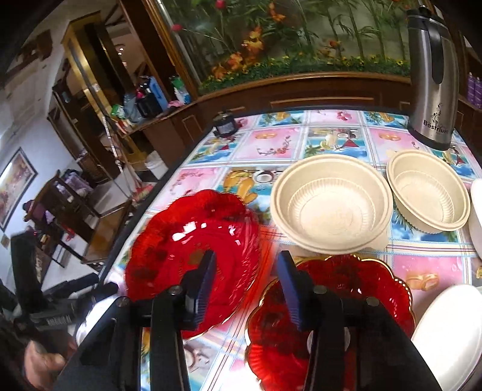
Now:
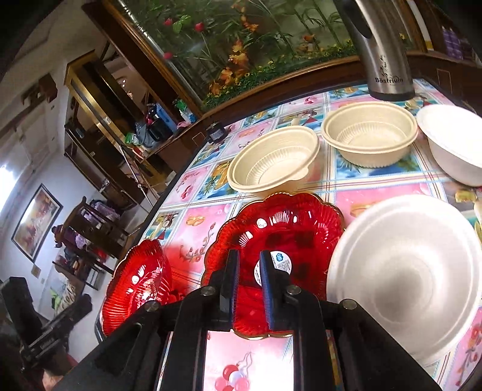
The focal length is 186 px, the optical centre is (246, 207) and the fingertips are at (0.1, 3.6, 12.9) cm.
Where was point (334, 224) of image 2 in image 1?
[404, 302]
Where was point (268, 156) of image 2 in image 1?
[312, 183]
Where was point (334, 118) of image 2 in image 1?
[395, 163]
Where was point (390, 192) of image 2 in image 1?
[437, 264]
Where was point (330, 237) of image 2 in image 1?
[399, 314]
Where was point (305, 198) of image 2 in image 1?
[375, 268]
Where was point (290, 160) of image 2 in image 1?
[338, 196]
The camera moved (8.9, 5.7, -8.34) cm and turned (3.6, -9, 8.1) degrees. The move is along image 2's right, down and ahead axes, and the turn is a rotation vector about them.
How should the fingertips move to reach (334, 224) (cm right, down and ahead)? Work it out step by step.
Match in image 1: (404, 302)
Lens distortion: too large to triangulate
Depth by eye ≈ 16.0 cm
Right of the camera ≈ 8.3 cm
Down from the camera ≈ 1.6 cm
From the fingertips = (right, down, depth) - fingertips = (8.3, 1.6, 16.0) - (0.1, 3.6, 12.9) = (8.2, -2.0, 3.1) cm
If I closed now, would that point be between the fingertips? no
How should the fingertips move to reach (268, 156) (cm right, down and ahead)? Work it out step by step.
Match in image 1: (312, 183)
Lens distortion: small
Corrected for the turn = (312, 183) rotated by (-3.6, 9, -8.1) degrees = (343, 182)
Parallax in x = 343 - 268 = 75 px
Pixels from centre = 343 - 246 = 97 px
Depth = (focal length × move right - pixels from centre × move ahead) / parallax = (186 × 8.9 - 97 × (-8.34)) / 75 = (1655.4 - (-808.98)) / 75 = 2464.38 / 75 = 32.9 cm
Right of the camera ≈ 4.2 cm
Down from the camera ≈ -9.3 cm
From the fingertips = (right, down, depth) - fingertips = (4.2, -9.3, 32.9) - (0.1, 3.6, 12.9) = (4.1, -12.9, 20.0) cm
If I closed now, would that point be between the fingertips? no
